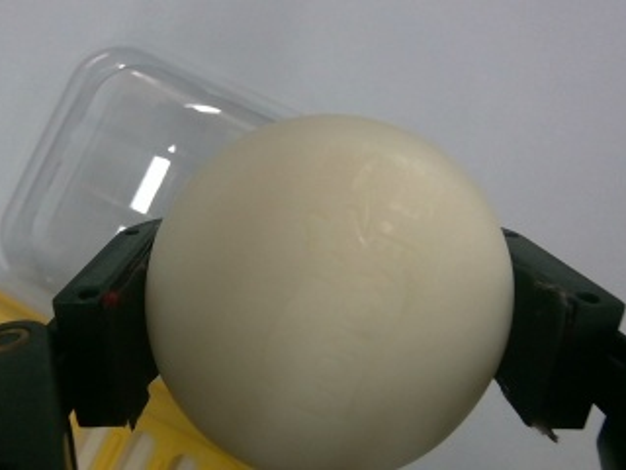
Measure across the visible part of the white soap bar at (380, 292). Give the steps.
Real size ≈ 6.4 cm
Edges: (147, 292), (511, 292)
Size in pixels = 511 - 147 = 364 px
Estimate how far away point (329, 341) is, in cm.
6.7
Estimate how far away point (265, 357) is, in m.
0.068
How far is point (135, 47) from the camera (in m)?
0.169
